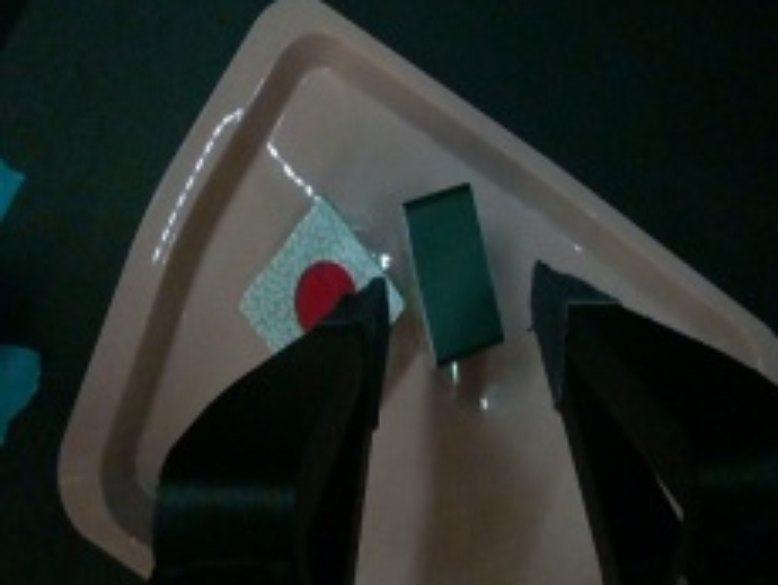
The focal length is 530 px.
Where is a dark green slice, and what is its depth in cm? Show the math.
Position in the image: (448, 268)
Edges: (418, 281), (488, 266)
Span in pixels = √((488 - 418)² + (281 - 266)²) = 72 px
Physical span ≈ 2.0 cm
Distance = focal length × physical span / span in pixels = 530 × 2.0 / 72 = 14.7 cm
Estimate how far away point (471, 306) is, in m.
0.15
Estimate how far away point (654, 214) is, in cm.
20.3
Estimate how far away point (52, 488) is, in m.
0.17
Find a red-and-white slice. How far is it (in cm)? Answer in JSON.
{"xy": [312, 302], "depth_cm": 16.0}
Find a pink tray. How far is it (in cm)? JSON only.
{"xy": [255, 160], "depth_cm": 18.3}
